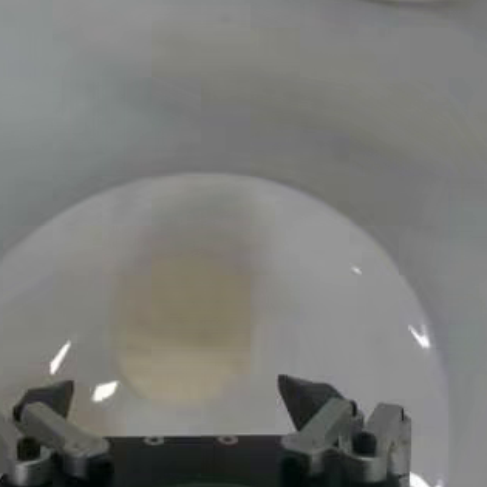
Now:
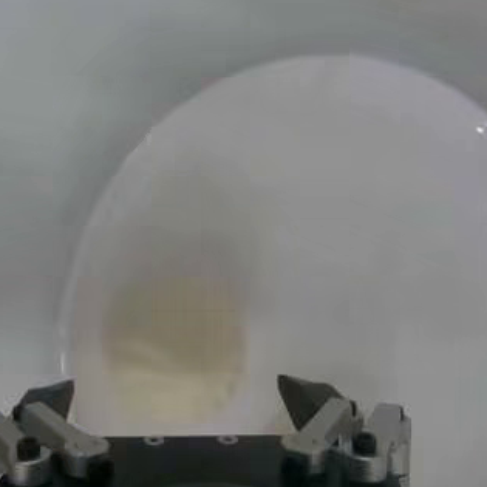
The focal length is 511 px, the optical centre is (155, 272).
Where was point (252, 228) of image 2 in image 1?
[128, 342]
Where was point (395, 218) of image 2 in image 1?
[278, 337]
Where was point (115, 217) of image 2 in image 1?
out of view
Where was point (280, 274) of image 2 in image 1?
[155, 390]
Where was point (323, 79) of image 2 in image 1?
[208, 198]
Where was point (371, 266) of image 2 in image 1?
[252, 384]
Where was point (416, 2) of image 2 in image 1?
[314, 120]
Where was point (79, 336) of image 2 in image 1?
out of view
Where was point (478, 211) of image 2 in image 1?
[362, 333]
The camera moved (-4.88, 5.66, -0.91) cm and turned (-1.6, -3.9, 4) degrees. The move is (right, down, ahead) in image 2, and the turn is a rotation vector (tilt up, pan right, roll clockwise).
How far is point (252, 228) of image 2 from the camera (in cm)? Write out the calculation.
Match in image 1: (128, 342)
Lens distortion: small
Corrected for the turn = (128, 342) rotated by (1.6, 3.9, -4) degrees = (167, 328)
Shift in y = 328 − 228 = 100 px
Pixels from centre = 328 − 272 = 56 px
Depth = (focal length × move down − pixels from centre × move ahead) ÷ shift = (511 × 5.66 − 56 × (-0.91)) ÷ 100 = (2892.26 − (-50.96)) ÷ 100 = 2943.22 ÷ 100 = 29.4 cm
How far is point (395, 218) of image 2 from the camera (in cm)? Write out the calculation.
Match in image 1: (278, 337)
Lens distortion: small
Corrected for the turn = (278, 337) rotated by (1.6, 3.9, -4) degrees = (319, 314)
Shift in y = 314 − 218 = 96 px
Pixels from centre = 314 − 272 = 42 px
Depth = (focal length × move down − pixels from centre × move ahead) ÷ shift = (511 × 5.66 − 42 × (-0.91)) ÷ 96 = (2892.26 − (-38.22)) ÷ 96 = 2930.48 ÷ 96 = 30.5 cm
